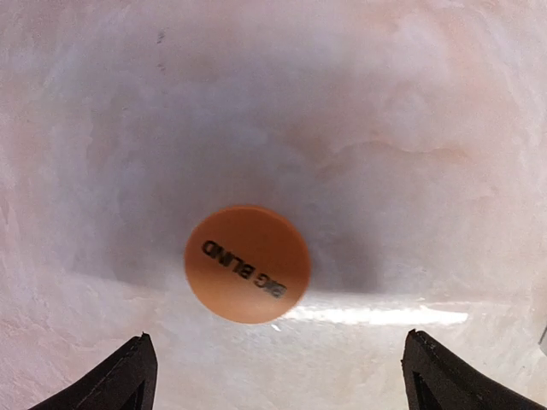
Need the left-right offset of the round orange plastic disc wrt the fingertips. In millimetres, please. left 11
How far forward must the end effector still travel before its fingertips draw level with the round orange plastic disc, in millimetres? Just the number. 28
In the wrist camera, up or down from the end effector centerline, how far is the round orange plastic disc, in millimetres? up 19
